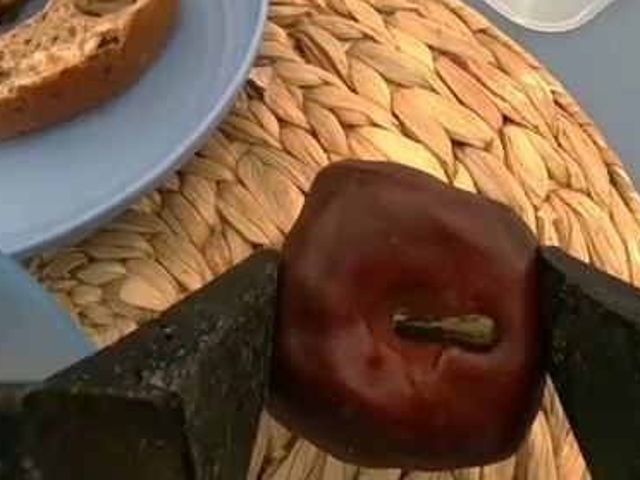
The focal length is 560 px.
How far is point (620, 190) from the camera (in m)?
0.193
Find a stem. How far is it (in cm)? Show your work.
Position in the image: (449, 326)
Edges: (396, 330), (497, 332)
Size in the image = sqrt((497 - 396)**2 + (332 - 330)**2) = 101 px
True size ~ 1.7 cm
Depth = focal length * true size / size in the image = 560 * 1.7 / 101 = 9.4 cm
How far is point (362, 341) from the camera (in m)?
0.093
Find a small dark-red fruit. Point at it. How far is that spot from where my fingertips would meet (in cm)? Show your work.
Where the fingertips would meet: at (403, 268), depth ~ 10.9 cm
Small dark-red fruit: at (408, 310), depth ~ 9.7 cm
Ahead = object depth - fingertip depth = 9.7 - 10.9 = -1.2 cm
Right of the fingertips ~ 0.0 cm
Down from the fingertips ~ 0.5 cm
Total distance = sqrt(ahead**2 + right**2 + down**2) = sqrt((-1.2)**2 + 0.0**2 + 0.5**2) = 1.3 cm
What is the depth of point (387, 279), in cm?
9.8
